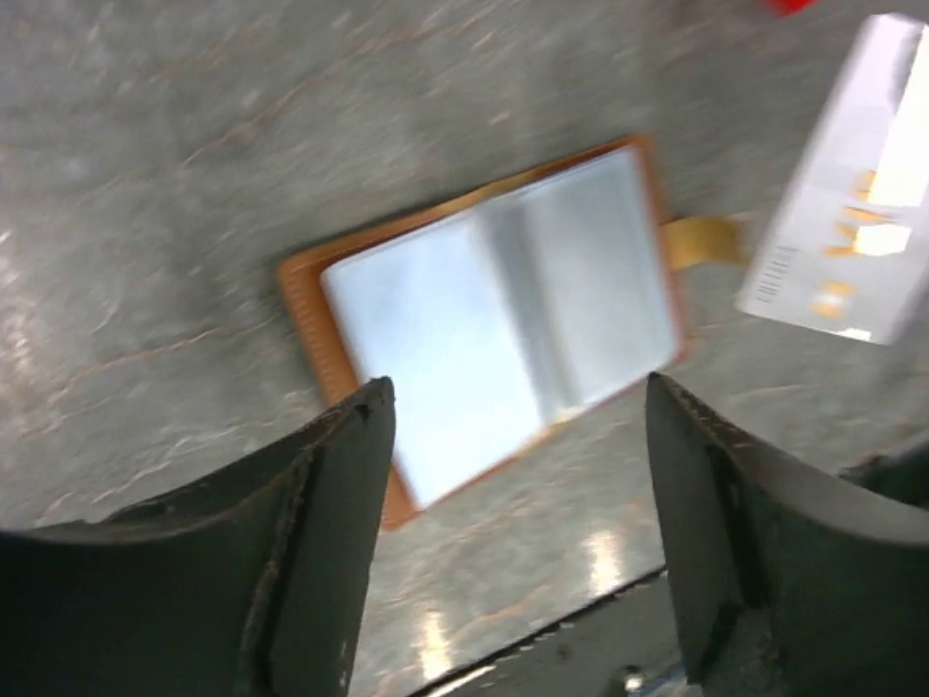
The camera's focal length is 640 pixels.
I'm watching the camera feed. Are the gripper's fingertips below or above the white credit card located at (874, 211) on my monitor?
below
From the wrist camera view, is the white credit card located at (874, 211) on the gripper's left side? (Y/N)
N
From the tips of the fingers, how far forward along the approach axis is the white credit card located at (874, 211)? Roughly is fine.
6 centimeters
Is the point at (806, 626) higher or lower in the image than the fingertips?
lower
